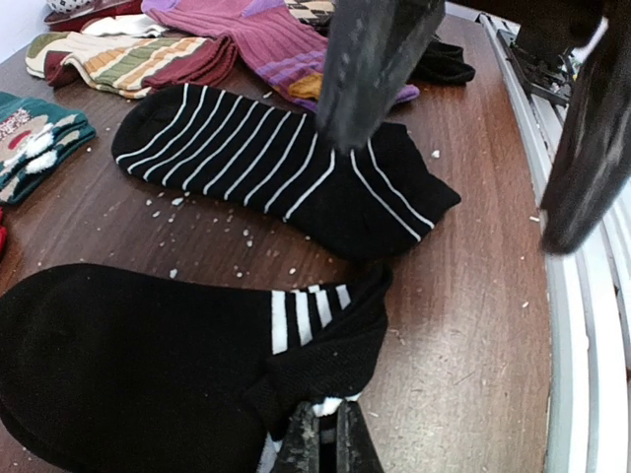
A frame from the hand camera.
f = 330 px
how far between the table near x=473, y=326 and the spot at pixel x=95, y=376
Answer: Roughly 14.5 centimetres.
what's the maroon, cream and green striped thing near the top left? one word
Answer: Socks
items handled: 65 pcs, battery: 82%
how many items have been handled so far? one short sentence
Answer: 65 pcs have been handled so far.
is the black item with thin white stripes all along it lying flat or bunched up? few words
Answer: lying flat
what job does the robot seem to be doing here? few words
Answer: sorting or folding socks
